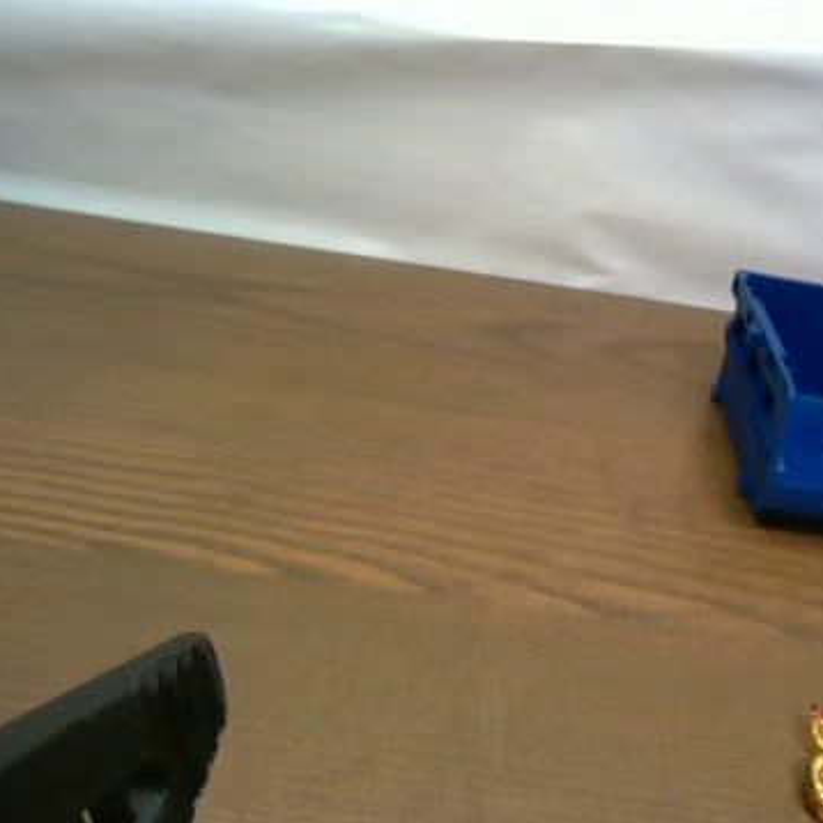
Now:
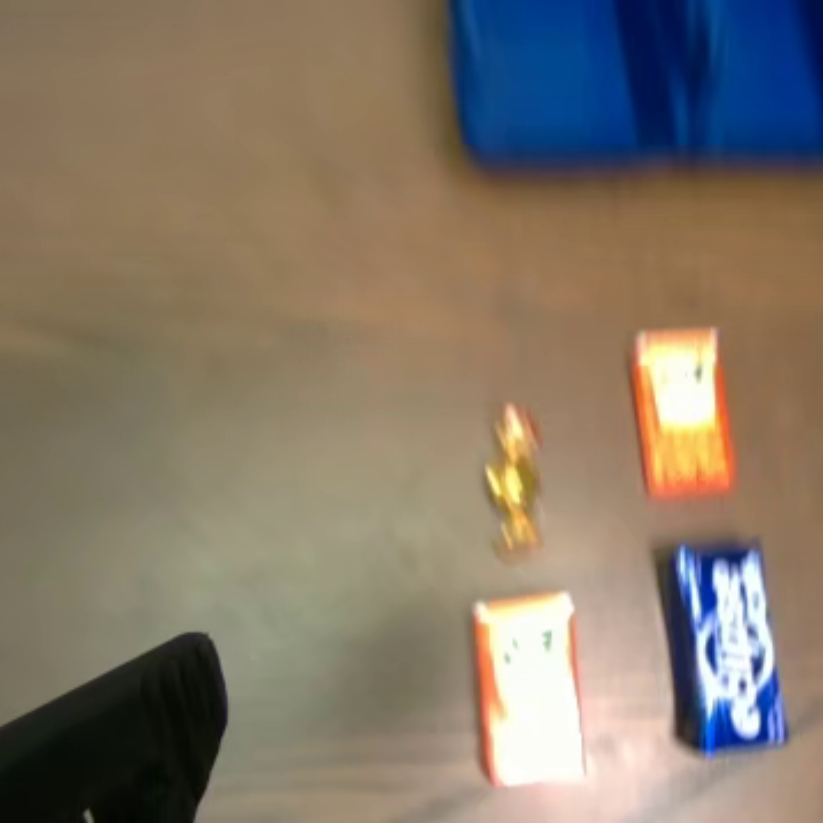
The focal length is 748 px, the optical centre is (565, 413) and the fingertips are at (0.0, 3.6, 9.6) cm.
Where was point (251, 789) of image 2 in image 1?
out of view
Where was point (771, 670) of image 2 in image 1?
out of view
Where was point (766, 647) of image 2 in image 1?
out of view
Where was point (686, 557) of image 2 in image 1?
out of view
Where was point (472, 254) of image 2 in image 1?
[757, 576]
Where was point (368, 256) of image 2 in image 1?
[666, 563]
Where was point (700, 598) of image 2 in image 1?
out of view
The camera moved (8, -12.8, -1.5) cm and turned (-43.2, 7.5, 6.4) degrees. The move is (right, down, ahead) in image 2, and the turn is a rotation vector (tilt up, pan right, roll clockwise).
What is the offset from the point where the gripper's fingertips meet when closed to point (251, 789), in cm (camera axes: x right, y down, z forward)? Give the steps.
In image 1: out of view, so can't triangulate
Depth by eye ~ 26.7 cm
Right of the camera ~ -11.3 cm
Down from the camera ~ 13.6 cm
From the fingertips = (right, down, depth) - fingertips = (-11.3, 13.6, 26.7) - (0.0, 3.6, 9.6) = (-11.3, 10.0, 17.1) cm
Between the fingers? no
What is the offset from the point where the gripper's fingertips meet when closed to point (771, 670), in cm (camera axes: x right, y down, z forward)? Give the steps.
In image 1: out of view, so can't triangulate
Depth by eye ~ 29.9 cm
Right of the camera = (x - centre x) * depth / focal length = (771 - 565) * 29.9 / 748 = 8.2 cm
Down from the camera = (y - centre y) * depth / focal length = (670 - 413) * 29.9 / 748 = 10.3 cm
From the fingertips = (right, down, depth) - fingertips = (8.2, 10.3, 29.9) - (0.0, 3.6, 9.6) = (8.2, 6.7, 20.3) cm
Between the fingers? no
